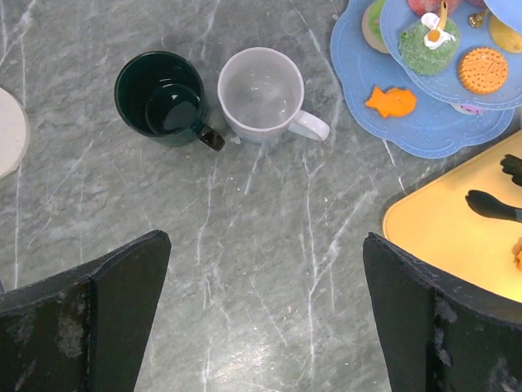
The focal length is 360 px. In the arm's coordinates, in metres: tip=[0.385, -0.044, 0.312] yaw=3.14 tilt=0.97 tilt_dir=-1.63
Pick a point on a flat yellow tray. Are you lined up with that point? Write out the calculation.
Flat yellow tray: pixel (458, 226)
Going straight down, the gripper lands at: (255, 228)
Error right in the image: about 0.265 m
Error up in the image: about 0.004 m
Image right, in the arm's axes = (cos(yaw), sin(yaw)) = (cos(3.14), sin(3.14)) = (-1.000, 0.002)
Image up, in the arm's axes = (-sin(yaw), cos(yaw)) = (-0.002, -1.000)
Move = error right * image right + error up * image up = 0.265 * (-1.000, 0.002) + 0.004 * (-0.002, -1.000) = (-0.265, -0.003) m
New position = tip + move = (0.385, -0.044) + (-0.265, -0.003) = (0.120, -0.047) m
Distance to move = sqrt((-0.265)^2 + (-0.003)^2) = 0.265 m
Lined up (within 0.02 m)? 0.265 >= 0.02, so no
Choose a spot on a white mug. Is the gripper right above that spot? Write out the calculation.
White mug: pixel (264, 94)
Going straight down, the gripper lands at: (255, 228)
Error right in the image: about 0.009 m
Error up in the image: about 0.168 m
Image right, in the arm's axes = (cos(yaw), sin(yaw)) = (cos(3.14), sin(3.14)) = (-1.000, 0.002)
Image up, in the arm's axes = (-sin(yaw), cos(yaw)) = (-0.002, -1.000)
Move = error right * image right + error up * image up = 0.009 * (-1.000, 0.002) + 0.168 * (-0.002, -1.000) = (-0.009, -0.168) m
New position = tip + move = (0.385, -0.044) + (-0.009, -0.168) = (0.376, -0.212) m
Distance to move = sqrt((-0.009)^2 + (-0.168)^2) = 0.168 m
Lined up (within 0.02 m)? 0.168 >= 0.02, so no
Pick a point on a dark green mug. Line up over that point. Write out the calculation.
Dark green mug: pixel (161, 96)
Going straight down, the gripper lands at: (255, 228)
Error right in the image: about -0.117 m
Error up in the image: about 0.160 m
Image right, in the arm's axes = (cos(yaw), sin(yaw)) = (cos(3.14), sin(3.14)) = (-1.000, 0.002)
Image up, in the arm's axes = (-sin(yaw), cos(yaw)) = (-0.002, -1.000)
Move = error right * image right + error up * image up = -0.117 * (-1.000, 0.002) + 0.160 * (-0.002, -1.000) = (0.117, -0.160) m
New position = tip + move = (0.385, -0.044) + (0.117, -0.160) = (0.502, -0.204) m
Distance to move = sqrt(0.117^2 + (-0.160)^2) = 0.198 m
Already lined up (within 0.02 m)? 0.198 >= 0.02, so no
